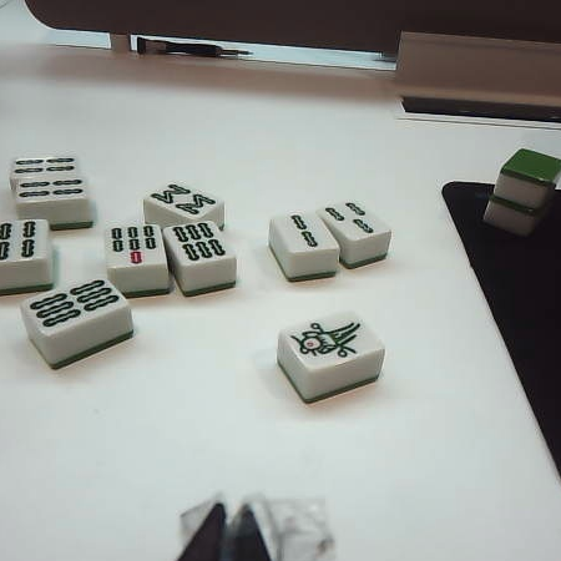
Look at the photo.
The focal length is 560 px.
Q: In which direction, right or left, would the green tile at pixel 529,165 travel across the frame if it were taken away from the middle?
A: right
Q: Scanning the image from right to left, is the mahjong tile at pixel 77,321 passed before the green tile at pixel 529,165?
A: no
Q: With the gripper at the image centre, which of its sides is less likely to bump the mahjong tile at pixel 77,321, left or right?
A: right
